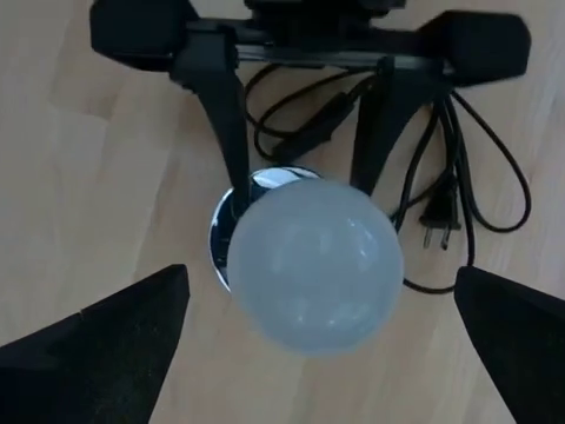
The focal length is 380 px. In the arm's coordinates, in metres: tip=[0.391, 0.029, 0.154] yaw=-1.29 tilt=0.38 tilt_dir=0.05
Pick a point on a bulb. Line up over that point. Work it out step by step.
Bulb: pixel (314, 253)
Spot straight below the gripper: (315, 274)
Gap right in the picture ≈ 0.000 m
Gap up in the picture ≈ 0.006 m
Picture right, in the arm's axes = (cos(yaw), sin(yaw)) = (cos(-1.29), sin(-1.29)) = (0.277, -0.961)
Picture up, in the arm's axes = (-sin(yaw), cos(yaw)) = (0.961, 0.277)
Move = gap right * picture right + gap up * picture up = 0.000 * (0.277, -0.961) + 0.006 * (0.961, 0.277) = (0.006, 0.002) m
New position = tip + move = (0.391, 0.029) + (0.006, 0.002) = (0.397, 0.031) m
Length of the move = sqrt(0.006^2 + 0.002^2) = 0.006 m
Lined up to begin with (within 0.02 m)? 0.006 < 0.02, so yes
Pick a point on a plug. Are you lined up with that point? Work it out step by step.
Plug: pixel (438, 218)
Spot straight below the gripper: (315, 274)
Gap right in the picture ≈ 0.110 m
Gap up in the picture ≈ 0.018 m
Picture right, in the arm's axes = (cos(yaw), sin(yaw)) = (cos(-1.29), sin(-1.29)) = (0.277, -0.961)
Picture up, in the arm's axes = (-sin(yaw), cos(yaw)) = (0.961, 0.277)
Move = gap right * picture right + gap up * picture up = 0.110 * (0.277, -0.961) + 0.018 * (0.961, 0.277) = (0.048, -0.101) m
New position = tip + move = (0.391, 0.029) + (0.048, -0.101) = (0.439, -0.072) m
Length of the move = sqrt(0.048^2 + (-0.101)^2) = 0.112 m
Lined up (within 0.02 m)? 0.112 >= 0.02, so no
